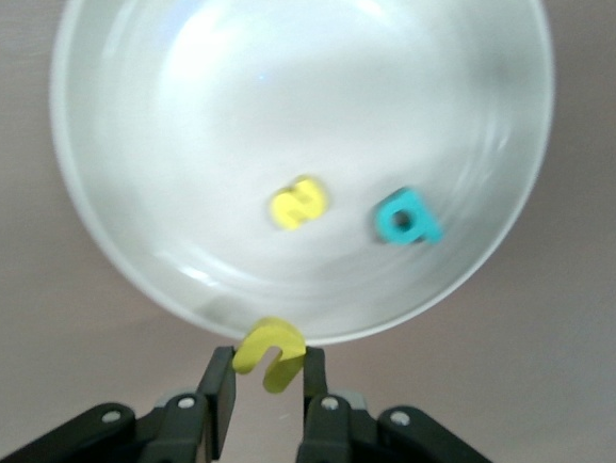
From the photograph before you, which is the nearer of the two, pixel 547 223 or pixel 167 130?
pixel 167 130

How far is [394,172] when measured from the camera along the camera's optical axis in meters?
0.20

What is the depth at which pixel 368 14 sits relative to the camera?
168 millimetres

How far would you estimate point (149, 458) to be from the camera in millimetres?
90

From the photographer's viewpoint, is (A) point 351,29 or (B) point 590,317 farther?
(B) point 590,317

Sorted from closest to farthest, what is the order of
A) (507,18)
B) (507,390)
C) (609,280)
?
1. (507,18)
2. (609,280)
3. (507,390)

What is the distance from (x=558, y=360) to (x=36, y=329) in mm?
309

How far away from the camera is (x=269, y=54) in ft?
0.56

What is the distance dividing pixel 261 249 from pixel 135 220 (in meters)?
0.06

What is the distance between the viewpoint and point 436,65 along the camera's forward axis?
17.8cm

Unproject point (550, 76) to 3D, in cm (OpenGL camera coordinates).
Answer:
(9.6, 6.2, -16.4)

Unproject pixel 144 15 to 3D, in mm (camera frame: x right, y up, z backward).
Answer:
(-63, 83, -155)

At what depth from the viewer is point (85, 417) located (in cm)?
10.9

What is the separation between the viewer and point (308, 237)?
0.680ft

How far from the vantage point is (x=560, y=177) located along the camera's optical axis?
0.21 m

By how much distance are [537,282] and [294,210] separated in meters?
0.15

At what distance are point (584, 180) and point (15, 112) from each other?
0.28 metres

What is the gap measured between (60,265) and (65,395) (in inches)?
3.53

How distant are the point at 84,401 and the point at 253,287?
0.442 feet

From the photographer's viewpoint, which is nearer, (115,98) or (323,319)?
(115,98)

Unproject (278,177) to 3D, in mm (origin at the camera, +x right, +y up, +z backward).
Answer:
(-14, 25, -193)

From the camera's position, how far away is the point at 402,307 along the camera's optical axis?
0.692 feet

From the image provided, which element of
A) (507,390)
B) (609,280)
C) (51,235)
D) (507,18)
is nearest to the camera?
(507,18)
